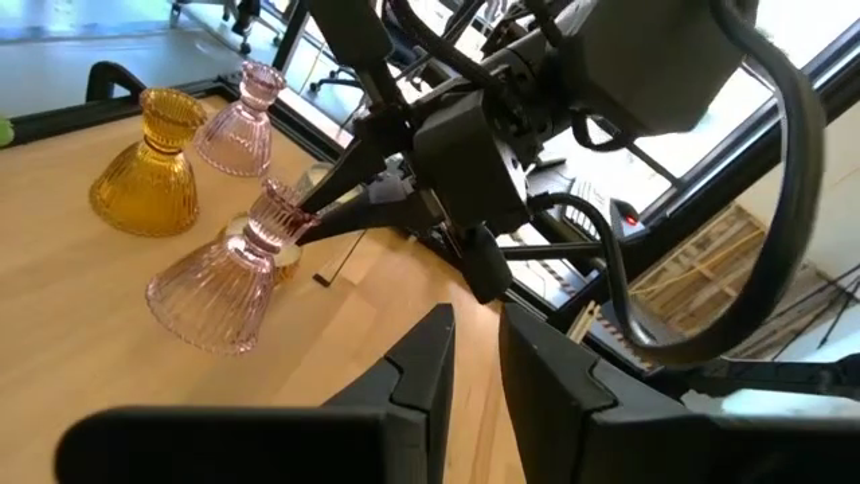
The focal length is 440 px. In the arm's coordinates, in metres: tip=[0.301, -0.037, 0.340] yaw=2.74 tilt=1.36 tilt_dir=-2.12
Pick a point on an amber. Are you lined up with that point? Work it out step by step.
Amber: at (144, 188)
Spot straight below the gripper: below the picture
Error right in the picture ≈ -0.138 m
Error up in the picture ≈ 0.186 m
Picture right, in the arm's axes = (cos(yaw), sin(yaw)) = (cos(2.74), sin(2.74)) = (-0.920, 0.391)
Picture up, in the arm's axes = (-sin(yaw), cos(yaw)) = (-0.391, -0.920)
Move = error right × picture right + error up × picture up = -0.138 × (-0.920, 0.391) + 0.186 × (-0.391, -0.920) = (0.054, -0.225) m
Target = tip + move = (0.301, -0.037) + (0.054, -0.225) = (0.355, -0.262) m
Distance to move = √(0.054² + (-0.225)²) = 0.231 m
Lined up (within 0.02 m)? 0.231 ≥ 0.02, so no
